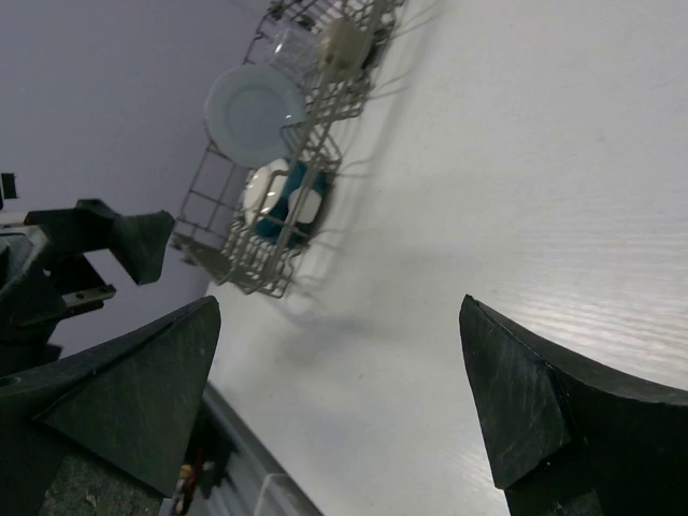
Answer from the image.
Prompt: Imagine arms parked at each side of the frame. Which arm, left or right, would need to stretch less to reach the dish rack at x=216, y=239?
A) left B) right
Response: A

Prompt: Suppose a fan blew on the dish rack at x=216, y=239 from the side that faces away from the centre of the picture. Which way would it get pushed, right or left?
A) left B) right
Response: B

